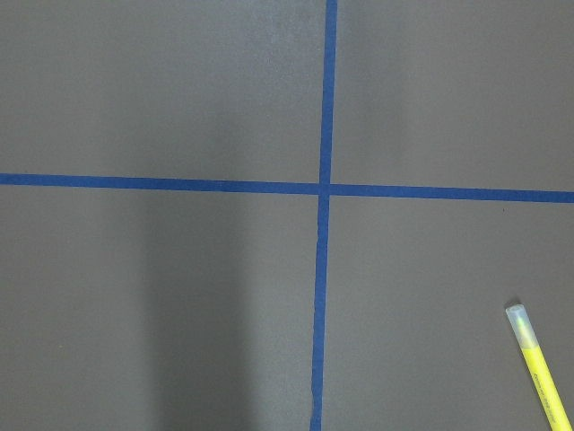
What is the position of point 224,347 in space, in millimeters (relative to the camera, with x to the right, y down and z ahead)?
(-57, 121, 376)

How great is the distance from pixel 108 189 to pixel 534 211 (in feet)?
1.262

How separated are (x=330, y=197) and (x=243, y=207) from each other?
7.9 centimetres

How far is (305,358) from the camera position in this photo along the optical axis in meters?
0.376

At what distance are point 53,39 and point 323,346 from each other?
36.9cm

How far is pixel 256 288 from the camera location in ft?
1.228

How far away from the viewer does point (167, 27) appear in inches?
14.62

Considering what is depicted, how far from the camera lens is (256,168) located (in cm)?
37.2

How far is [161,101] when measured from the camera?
1.222 feet

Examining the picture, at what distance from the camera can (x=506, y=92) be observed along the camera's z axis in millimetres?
369

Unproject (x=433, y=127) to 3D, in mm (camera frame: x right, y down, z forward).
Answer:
(131, -77, 370)

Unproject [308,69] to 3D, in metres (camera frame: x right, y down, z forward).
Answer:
(0.020, -0.129, 0.371)

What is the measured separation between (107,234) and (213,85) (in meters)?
0.166

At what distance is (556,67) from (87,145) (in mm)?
427

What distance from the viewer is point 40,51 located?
0.373 metres

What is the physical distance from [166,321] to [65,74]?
0.240 metres

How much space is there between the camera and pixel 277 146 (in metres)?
0.372

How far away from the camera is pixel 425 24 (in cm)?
36.9
